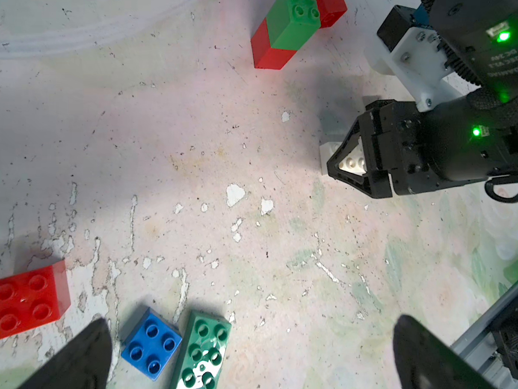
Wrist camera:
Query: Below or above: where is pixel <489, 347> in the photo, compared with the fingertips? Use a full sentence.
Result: Pixel <489, 347> appears below the fingertips in the photo.
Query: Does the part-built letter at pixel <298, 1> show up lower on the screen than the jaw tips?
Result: No.
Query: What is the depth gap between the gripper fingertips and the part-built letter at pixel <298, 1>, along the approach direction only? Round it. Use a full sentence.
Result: The along-axis distance from the fingertips to the part-built letter at pixel <298, 1> works out to 22 cm.
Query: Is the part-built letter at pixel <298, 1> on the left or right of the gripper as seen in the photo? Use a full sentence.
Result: From the hand's current position, the part-built letter at pixel <298, 1> is to the right.
